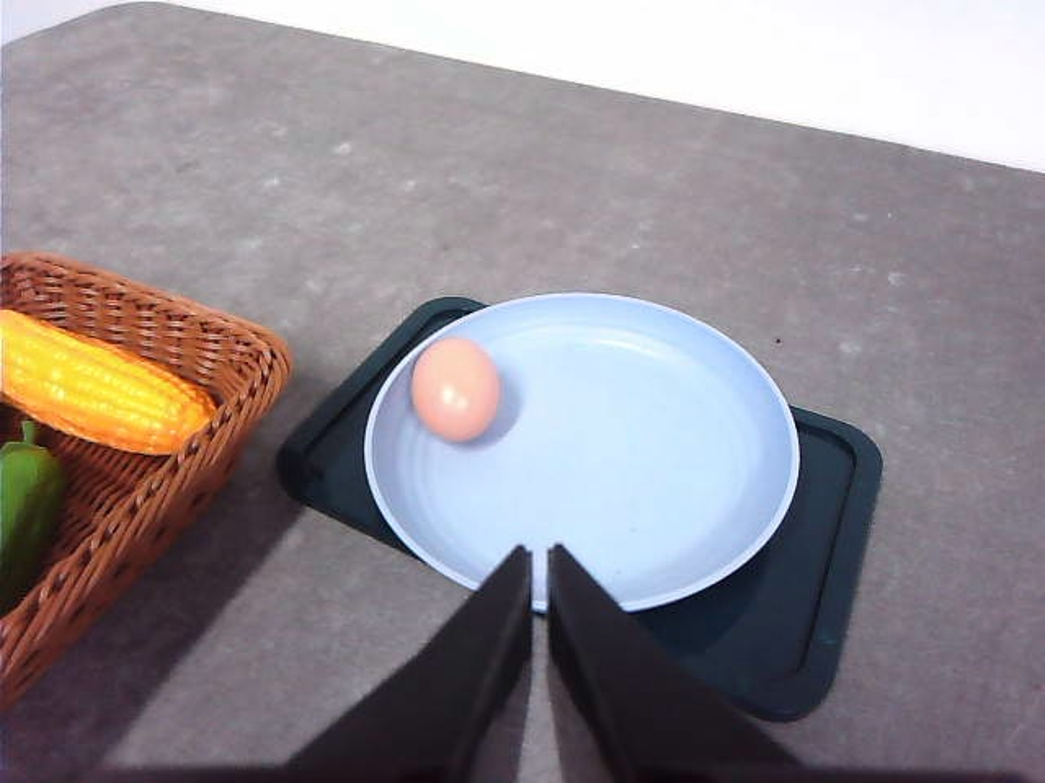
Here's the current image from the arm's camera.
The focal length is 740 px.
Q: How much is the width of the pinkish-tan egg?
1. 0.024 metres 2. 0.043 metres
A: 2. 0.043 metres
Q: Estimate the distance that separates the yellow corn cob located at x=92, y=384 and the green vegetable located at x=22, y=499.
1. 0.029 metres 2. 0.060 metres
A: 2. 0.060 metres
